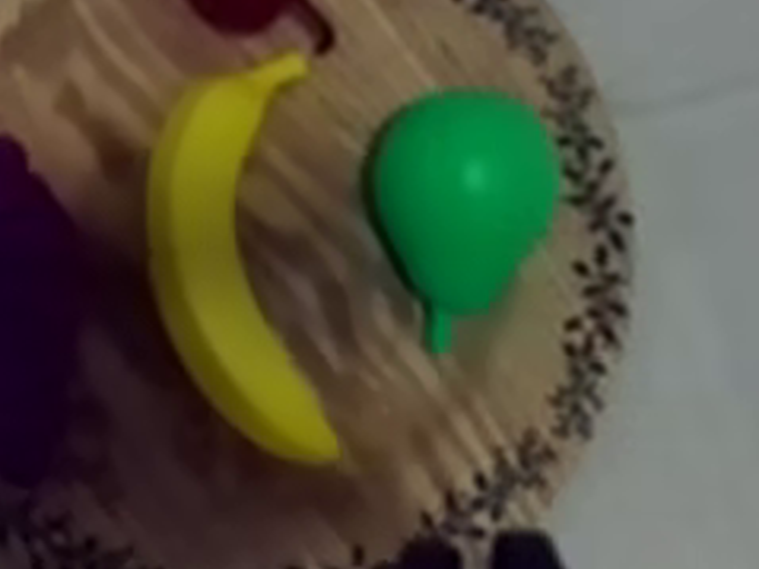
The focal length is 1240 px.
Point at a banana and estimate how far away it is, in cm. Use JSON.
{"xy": [223, 259], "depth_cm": 39.2}
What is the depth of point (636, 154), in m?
0.49
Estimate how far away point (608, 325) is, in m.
0.47
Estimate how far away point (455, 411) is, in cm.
44.5
